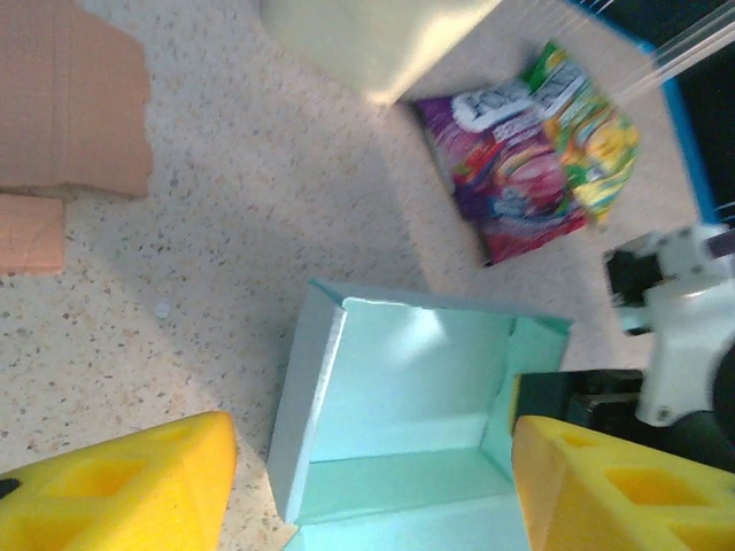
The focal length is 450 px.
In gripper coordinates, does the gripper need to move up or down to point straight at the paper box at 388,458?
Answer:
Down.
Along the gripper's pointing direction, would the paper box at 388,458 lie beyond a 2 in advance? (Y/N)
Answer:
Y.
